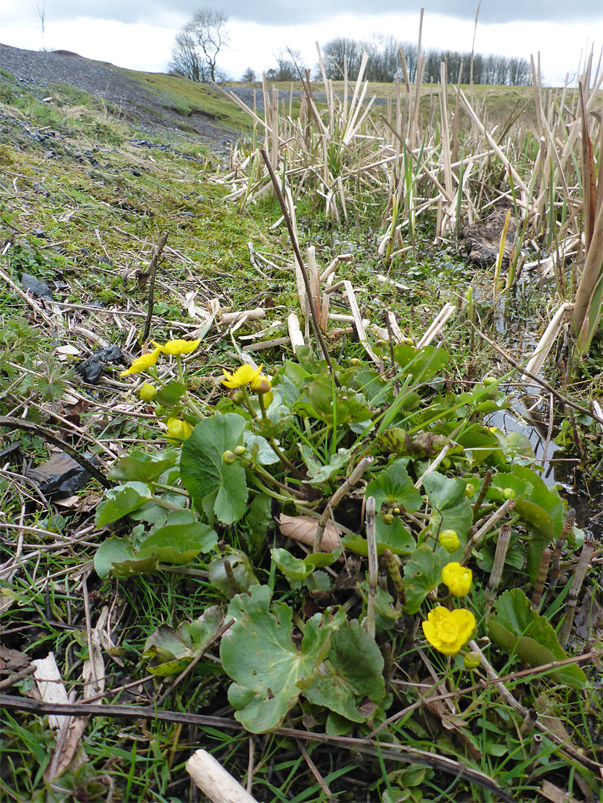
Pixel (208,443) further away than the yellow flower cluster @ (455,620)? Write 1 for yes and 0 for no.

1

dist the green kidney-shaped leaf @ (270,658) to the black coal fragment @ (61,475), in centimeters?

Somewhere around 30.6 centimeters.

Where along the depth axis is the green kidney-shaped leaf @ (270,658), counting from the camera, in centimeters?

Its depth is about 39.6 centimeters.

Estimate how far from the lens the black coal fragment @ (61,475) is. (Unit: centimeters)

Approximately 58.3 centimeters.

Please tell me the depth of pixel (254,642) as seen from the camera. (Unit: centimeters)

Around 40.0 centimeters.

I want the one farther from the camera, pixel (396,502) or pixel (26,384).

Pixel (26,384), it's more distant.

